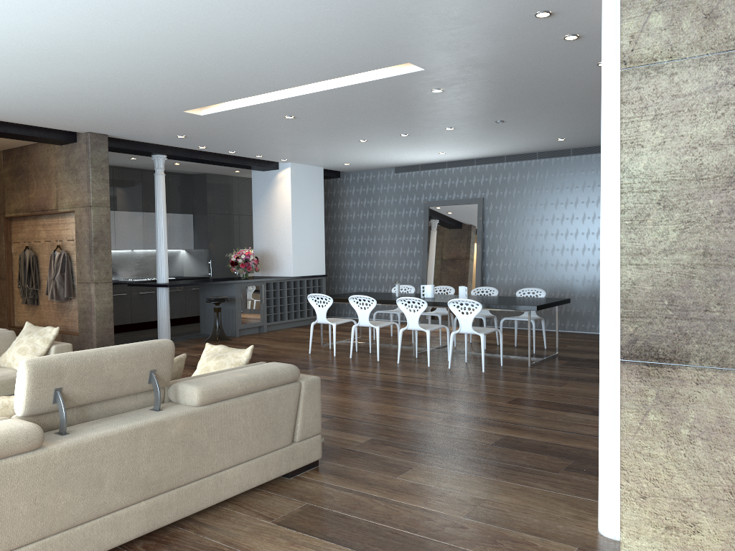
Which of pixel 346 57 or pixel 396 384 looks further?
pixel 396 384

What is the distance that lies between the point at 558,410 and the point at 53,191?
7.28 metres

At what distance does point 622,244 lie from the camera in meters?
2.20

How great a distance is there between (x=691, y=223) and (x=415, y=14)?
287cm

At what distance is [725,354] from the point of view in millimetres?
2037

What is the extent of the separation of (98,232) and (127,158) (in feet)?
8.96

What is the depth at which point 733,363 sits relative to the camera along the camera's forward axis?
2024 millimetres

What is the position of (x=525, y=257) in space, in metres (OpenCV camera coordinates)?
(2.69, -0.31, 10.86)

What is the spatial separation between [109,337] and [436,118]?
518 cm

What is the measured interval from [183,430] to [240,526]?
574 millimetres

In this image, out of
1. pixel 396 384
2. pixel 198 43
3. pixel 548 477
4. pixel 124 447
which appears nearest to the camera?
pixel 124 447

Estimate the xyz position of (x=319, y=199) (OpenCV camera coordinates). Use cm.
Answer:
(-92, -145, 1211)

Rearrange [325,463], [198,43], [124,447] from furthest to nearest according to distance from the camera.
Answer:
1. [198,43]
2. [325,463]
3. [124,447]

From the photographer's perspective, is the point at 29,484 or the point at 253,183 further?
the point at 253,183

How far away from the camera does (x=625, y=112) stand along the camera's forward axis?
2180mm

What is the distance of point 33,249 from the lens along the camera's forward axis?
945cm

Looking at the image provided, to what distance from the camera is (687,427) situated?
2109 millimetres

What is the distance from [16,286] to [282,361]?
474 centimetres

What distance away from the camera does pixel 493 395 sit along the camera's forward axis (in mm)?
6040

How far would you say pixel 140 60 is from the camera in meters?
5.27

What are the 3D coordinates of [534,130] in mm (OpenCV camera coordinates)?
(2273, -1980, 8671)

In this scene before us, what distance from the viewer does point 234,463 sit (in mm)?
3520

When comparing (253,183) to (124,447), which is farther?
(253,183)
